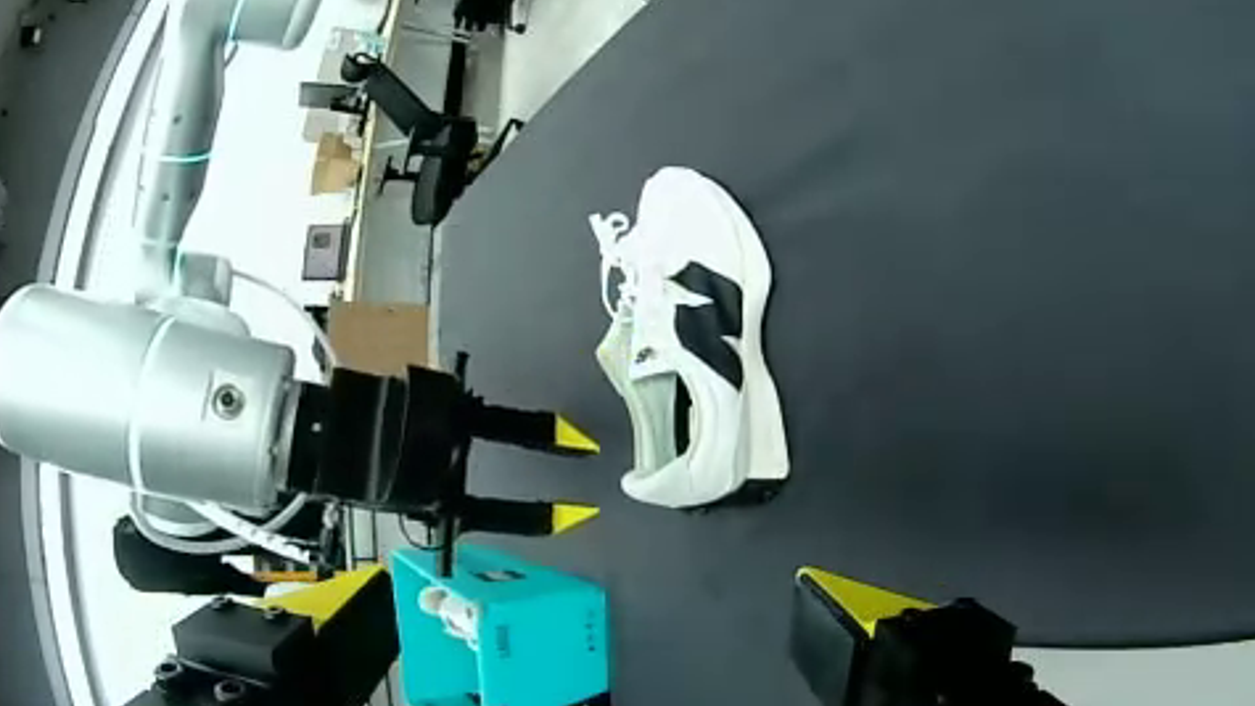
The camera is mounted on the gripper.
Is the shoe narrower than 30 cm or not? Yes.
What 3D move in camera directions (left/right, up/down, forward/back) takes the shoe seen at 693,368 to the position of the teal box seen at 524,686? Left: 14.2 cm, then down: 33.3 cm, then forward: 13.0 cm.
